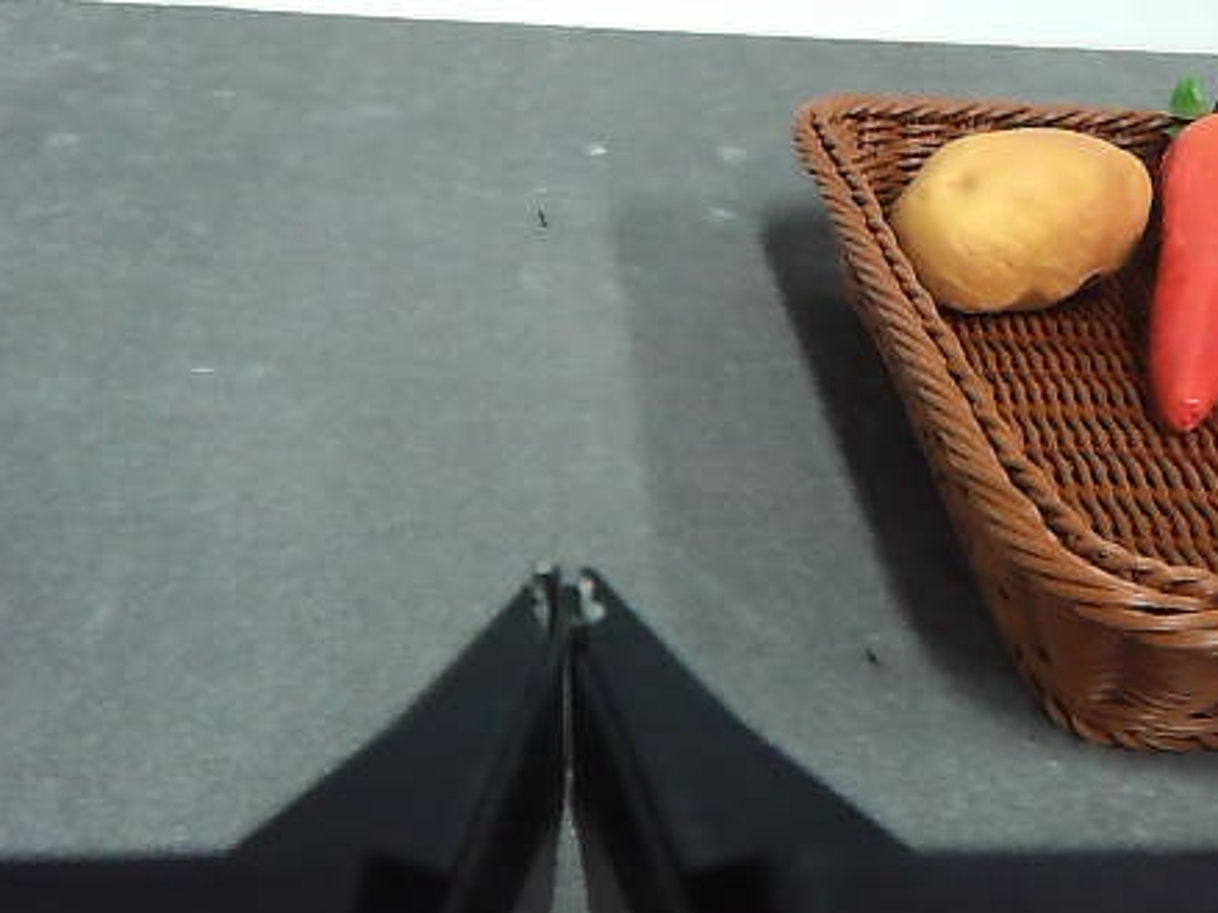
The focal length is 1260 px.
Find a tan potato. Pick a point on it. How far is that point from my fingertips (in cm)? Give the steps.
Where the fingertips would meet: pixel (566, 611), depth ≈ 13.3 cm
Tan potato: pixel (1022, 217), depth ≈ 40.8 cm
Forward = object depth - fingertip depth = 40.8 - 13.3 = 27.5 cm
Right of the fingertips ≈ 14.7 cm
Down from the fingertips ≈ -7.2 cm
Straight-line distance = √(forward² + right² + down²) = √(27.5² + 14.7² + (-7.2)²) = 32.0 cm
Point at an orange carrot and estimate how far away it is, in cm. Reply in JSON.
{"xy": [1208, 259], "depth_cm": 40.5}
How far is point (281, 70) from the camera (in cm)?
64.6
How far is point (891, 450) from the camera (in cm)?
38.3
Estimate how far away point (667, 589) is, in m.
0.32
